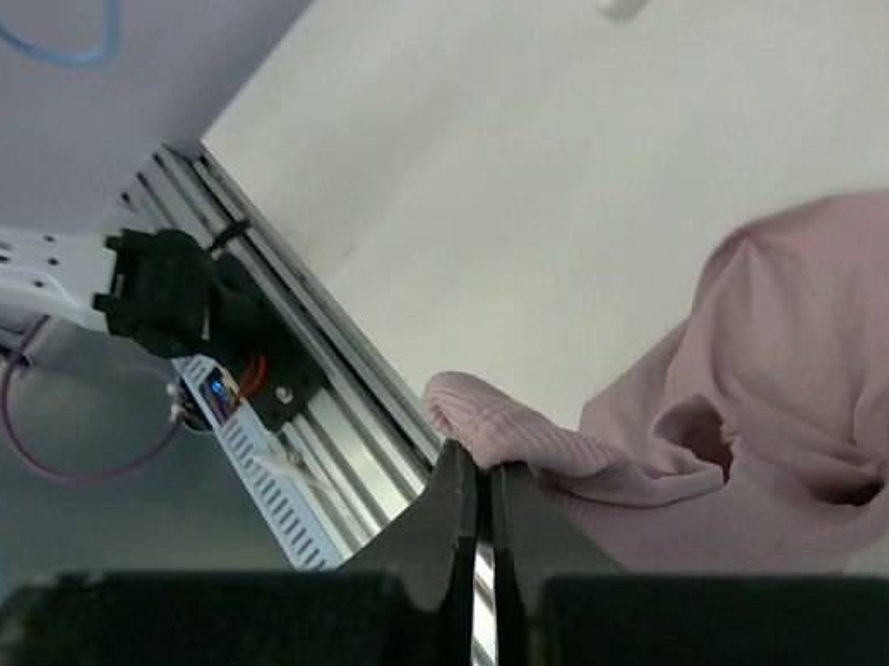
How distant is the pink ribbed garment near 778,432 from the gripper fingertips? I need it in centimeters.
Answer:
That's about 29.3 cm.
